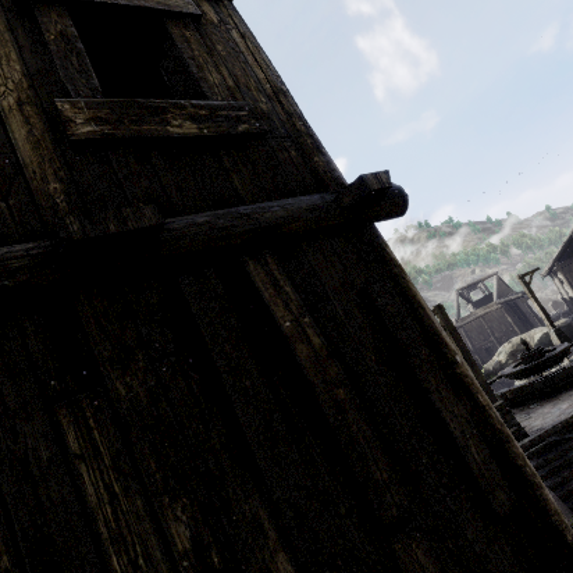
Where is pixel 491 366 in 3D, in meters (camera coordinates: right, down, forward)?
(18.05, 6.88, 38.76)

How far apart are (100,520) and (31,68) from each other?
2.62 metres

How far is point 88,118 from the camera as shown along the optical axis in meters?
2.68

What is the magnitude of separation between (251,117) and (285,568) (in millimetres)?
2808

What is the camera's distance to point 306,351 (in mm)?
2600

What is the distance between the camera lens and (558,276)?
40.1 metres

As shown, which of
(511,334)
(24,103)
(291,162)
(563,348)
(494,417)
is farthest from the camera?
(511,334)

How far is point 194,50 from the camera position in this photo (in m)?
3.39

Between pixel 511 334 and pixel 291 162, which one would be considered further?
pixel 511 334

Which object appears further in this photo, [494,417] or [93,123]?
[494,417]

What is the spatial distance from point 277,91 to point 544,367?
1904cm

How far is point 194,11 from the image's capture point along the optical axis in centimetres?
351

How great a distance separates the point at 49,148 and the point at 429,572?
3.15 m

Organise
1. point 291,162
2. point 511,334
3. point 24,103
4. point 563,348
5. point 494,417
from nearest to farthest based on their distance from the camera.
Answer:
point 24,103
point 494,417
point 291,162
point 563,348
point 511,334

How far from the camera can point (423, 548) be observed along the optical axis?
8.05 feet

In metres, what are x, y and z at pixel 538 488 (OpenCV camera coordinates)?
(1.63, 1.29, 2.88)

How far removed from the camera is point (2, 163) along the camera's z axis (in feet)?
7.99

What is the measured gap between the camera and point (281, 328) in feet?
8.51

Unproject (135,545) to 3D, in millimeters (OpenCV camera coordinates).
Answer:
(-614, 1059, 1915)

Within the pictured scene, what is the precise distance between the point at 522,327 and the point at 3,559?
49349 millimetres

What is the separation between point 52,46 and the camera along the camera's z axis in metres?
2.86

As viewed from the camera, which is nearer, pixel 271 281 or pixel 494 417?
pixel 271 281

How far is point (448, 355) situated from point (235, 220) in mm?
1725
